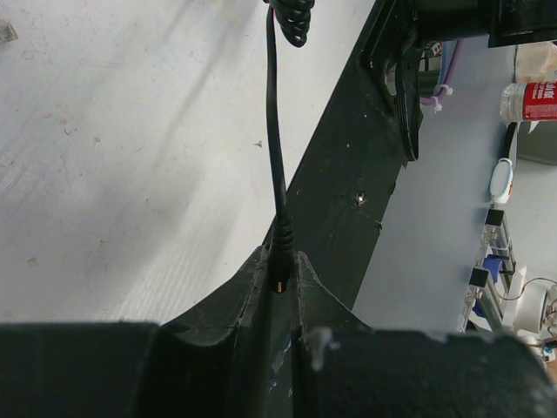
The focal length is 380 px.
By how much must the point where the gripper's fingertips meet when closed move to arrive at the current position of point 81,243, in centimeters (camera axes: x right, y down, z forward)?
(-7.9, -0.5, 0.2)

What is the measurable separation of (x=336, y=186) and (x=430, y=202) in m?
0.205

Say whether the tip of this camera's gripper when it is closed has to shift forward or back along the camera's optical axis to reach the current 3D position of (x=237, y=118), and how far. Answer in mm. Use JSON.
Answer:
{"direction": "forward", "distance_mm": 54}

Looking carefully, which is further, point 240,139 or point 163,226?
point 240,139

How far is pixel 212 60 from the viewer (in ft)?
0.610

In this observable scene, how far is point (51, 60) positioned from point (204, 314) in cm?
11.2

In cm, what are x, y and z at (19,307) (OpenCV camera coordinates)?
(-9.3, 3.6, 13.8)

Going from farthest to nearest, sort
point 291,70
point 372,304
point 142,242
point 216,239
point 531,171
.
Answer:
point 531,171 > point 372,304 > point 291,70 > point 216,239 > point 142,242

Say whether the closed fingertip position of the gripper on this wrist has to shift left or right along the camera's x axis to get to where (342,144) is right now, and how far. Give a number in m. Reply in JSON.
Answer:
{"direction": "right", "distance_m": 0.047}

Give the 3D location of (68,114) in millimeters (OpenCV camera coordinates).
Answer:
(-78, -35, 142)

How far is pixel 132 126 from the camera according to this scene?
161 mm

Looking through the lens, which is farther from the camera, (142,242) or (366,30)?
(366,30)

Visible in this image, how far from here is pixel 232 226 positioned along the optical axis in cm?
21.0

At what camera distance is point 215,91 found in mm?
190

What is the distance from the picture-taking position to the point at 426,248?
1.465 ft

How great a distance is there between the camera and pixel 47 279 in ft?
0.472

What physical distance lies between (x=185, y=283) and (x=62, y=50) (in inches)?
4.45

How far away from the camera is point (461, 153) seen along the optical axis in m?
0.504

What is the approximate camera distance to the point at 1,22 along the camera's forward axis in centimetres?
12.4

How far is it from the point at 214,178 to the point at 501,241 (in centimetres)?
69.5

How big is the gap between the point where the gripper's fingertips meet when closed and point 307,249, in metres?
0.116

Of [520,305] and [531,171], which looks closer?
[520,305]

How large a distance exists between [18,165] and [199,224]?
0.082 meters

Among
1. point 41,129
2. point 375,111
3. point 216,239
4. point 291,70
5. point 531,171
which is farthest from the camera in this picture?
point 531,171

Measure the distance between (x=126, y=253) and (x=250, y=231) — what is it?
0.074 meters

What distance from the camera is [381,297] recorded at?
36.5 cm

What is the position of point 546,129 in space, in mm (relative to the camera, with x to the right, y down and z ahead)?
(1533, -455, 2068)
